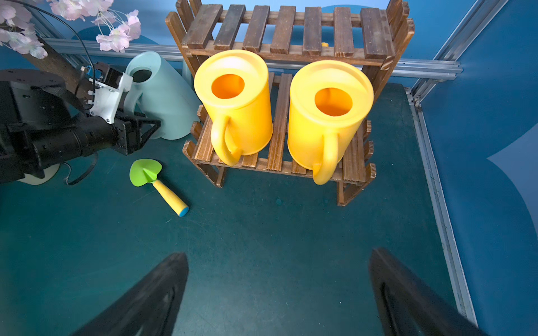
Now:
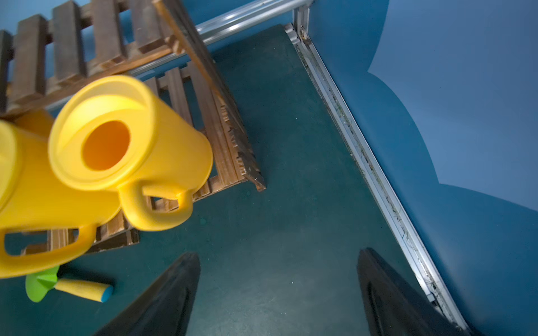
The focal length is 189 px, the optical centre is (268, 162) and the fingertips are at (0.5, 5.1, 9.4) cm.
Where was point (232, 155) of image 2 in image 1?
[358, 159]
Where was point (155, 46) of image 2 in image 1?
[377, 58]
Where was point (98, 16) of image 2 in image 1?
[338, 23]
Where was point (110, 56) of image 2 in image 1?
[346, 50]
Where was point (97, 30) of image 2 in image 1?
[337, 31]
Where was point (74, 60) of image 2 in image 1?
[319, 42]
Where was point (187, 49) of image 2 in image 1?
[389, 69]
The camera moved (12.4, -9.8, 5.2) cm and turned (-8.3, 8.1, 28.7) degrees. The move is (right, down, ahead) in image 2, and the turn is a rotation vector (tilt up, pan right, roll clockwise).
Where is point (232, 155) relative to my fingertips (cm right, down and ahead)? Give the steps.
Match in image 1: (358, 159)
Lens distortion: small
Corrected for the turn = (358, 159) rotated by (8.3, -8.1, -28.7) degrees = (312, 98)
Disparity in x = 312 − 232 = 80 px
Pixels from centre = 312 − 268 = 44 px
Depth = (focal length × move right − pixels from centre × move ahead) ÷ disparity = (189 × 12.4 − 44 × 5.2) ÷ 80 = (2343.6 − 228.8) ÷ 80 = 2114.8 ÷ 80 = 26.4 cm
Right of the camera = (x − centre x) × depth ÷ focal length = (232 − 268) × 26.4 ÷ 189 = -5.0 cm
Down from the camera = (y − centre y) × depth ÷ focal length = (155 − 162) × 26.4 ÷ 189 = -1.0 cm
Offset = (right, down, depth) − fingertips = (-5.0, -1.0, 26.4) − (0.5, 5.1, 9.4) = (-5.5, -6.1, 17.0) cm
Between the fingers? no
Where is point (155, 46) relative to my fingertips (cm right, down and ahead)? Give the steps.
Match in image 1: (377, 58)
Lens distortion: small
Corrected for the turn = (377, 58) rotated by (8.3, -8.1, -28.7) degrees = (283, -11)
Disparity in x = 283 − 155 = 128 px
Pixels from centre = 283 − 268 = 15 px
Depth = (focal length × move right − pixels from centre × move ahead) ÷ disparity = (189 × 12.4 − 15 × 5.2) ÷ 128 = (2343.6 − 78) ÷ 128 = 2265.6 ÷ 128 = 17.7 cm
Right of the camera ≈ -10.6 cm
Down from the camera ≈ -10.1 cm
Offset = (right, down, depth) − fingertips = (-10.6, -10.1, 17.7) − (0.5, 5.1, 9.4) = (-11.1, -15.2, 8.3) cm
Between the fingers? no
